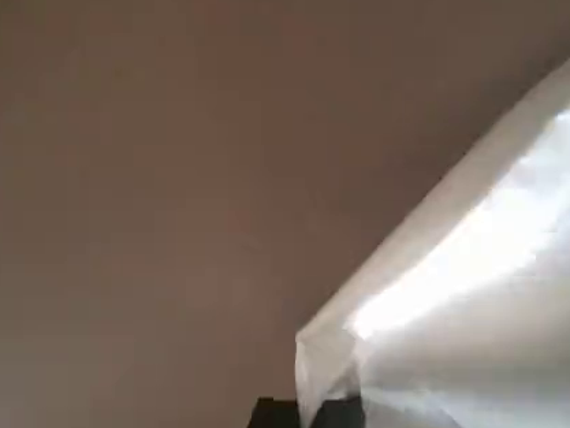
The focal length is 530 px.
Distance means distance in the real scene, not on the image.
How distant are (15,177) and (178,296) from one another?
134mm

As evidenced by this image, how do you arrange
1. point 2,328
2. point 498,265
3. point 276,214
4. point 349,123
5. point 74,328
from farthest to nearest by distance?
1. point 2,328
2. point 74,328
3. point 276,214
4. point 349,123
5. point 498,265

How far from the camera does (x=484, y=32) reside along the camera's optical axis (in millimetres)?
134

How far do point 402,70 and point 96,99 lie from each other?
0.150 meters

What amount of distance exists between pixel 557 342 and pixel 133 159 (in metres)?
0.182

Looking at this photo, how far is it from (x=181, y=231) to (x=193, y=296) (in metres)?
0.028

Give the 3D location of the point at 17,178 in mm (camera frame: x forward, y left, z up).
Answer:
(306, 145, 18)

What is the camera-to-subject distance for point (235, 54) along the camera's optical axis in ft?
0.622

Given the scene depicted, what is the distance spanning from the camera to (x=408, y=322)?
0.492 feet

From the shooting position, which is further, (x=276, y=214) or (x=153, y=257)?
(x=153, y=257)

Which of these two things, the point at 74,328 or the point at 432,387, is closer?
the point at 432,387

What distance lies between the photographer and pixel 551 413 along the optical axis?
0.443 feet

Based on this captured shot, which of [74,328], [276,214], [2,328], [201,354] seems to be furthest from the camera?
[2,328]

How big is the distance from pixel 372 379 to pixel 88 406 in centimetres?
22.0

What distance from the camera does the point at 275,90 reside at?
0.596ft

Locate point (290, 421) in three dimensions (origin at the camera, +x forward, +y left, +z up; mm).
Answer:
(129, -1, -52)

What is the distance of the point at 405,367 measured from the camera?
151 millimetres

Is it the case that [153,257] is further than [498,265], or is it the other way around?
[153,257]

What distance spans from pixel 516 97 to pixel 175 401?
0.204m

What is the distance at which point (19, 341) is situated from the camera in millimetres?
348

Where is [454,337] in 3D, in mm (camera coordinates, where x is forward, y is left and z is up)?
(146, -49, -35)

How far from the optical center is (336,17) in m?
0.162

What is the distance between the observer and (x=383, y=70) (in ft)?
0.508
